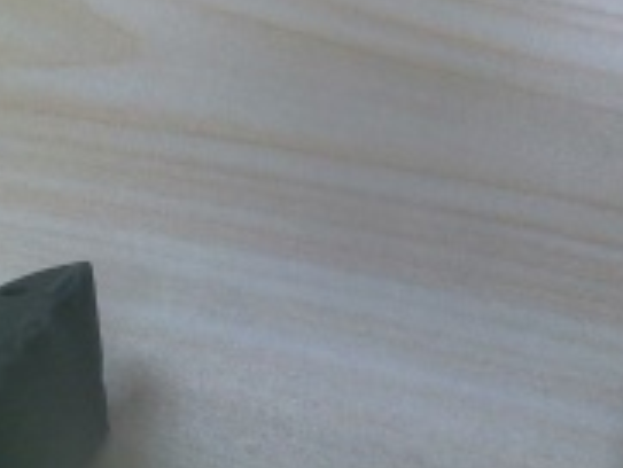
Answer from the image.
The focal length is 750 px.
The surface at (218, 91) or the surface at (593, 380): which one is nearer the camera? -> the surface at (593, 380)
How far is the surface at (5, 356) from me, looking through this camera? Roughly is fine. Spell it out. -> seven centimetres
Find the distance between the surface at (524, 122) and the camera. Roughly is fine. Spell it out. -> thirteen centimetres
the surface at (290, 56) vs the surface at (25, 301), which is further away -> the surface at (290, 56)
Depth estimate for the surface at (576, 22), please. Roughly is fine. Spell it out. -> fourteen centimetres
